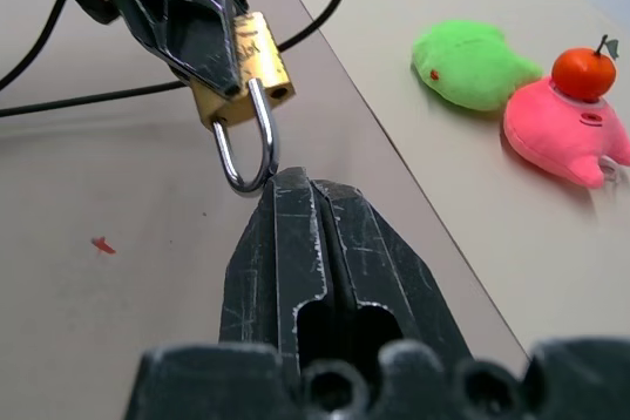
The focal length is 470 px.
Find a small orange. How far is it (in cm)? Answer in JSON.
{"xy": [586, 73], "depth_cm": 33.7}
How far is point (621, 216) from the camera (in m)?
0.34
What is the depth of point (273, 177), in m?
0.09
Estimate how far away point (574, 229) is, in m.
0.33
